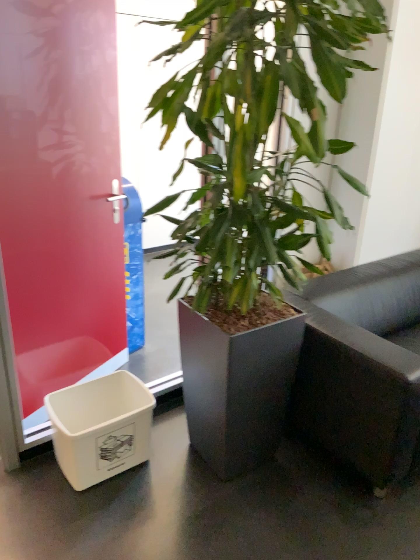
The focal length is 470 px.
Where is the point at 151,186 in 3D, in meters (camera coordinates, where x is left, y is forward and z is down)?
(0.57, 4.54, -0.85)

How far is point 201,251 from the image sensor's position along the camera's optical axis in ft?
5.28

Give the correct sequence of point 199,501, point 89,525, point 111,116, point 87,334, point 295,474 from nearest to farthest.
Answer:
point 89,525
point 199,501
point 295,474
point 111,116
point 87,334

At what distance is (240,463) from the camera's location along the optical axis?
6.69 ft

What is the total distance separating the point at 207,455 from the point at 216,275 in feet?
2.88

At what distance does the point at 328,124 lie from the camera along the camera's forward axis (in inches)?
101

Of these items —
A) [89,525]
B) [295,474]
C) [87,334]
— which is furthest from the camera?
[87,334]

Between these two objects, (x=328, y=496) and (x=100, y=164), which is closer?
(x=328, y=496)

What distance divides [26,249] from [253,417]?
1.22m

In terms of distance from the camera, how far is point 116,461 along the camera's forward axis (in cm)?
200

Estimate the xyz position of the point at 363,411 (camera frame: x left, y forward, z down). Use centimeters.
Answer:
(-60, 183, 54)

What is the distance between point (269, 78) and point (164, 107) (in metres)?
0.48

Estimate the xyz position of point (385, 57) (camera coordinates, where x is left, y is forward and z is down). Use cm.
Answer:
(-88, 235, -109)

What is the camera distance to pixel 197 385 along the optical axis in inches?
77.5

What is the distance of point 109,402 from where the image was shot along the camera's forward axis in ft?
7.23

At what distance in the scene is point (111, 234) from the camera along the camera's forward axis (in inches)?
102

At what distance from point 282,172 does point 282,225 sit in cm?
26

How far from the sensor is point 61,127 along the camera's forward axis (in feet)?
6.79

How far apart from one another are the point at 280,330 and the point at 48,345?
1155 millimetres

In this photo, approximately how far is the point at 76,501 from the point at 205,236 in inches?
47.8

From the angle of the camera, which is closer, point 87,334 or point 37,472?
point 37,472

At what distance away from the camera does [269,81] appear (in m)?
1.35
